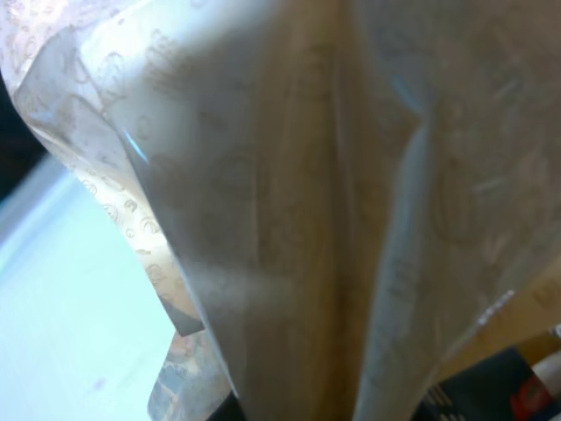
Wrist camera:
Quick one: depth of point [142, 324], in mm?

501 mm

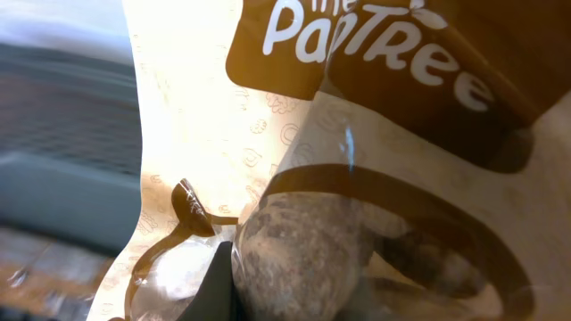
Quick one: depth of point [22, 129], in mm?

429 mm

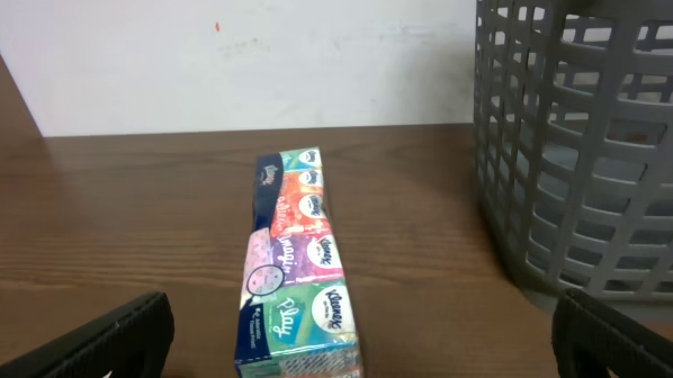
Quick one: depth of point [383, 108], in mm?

602 mm

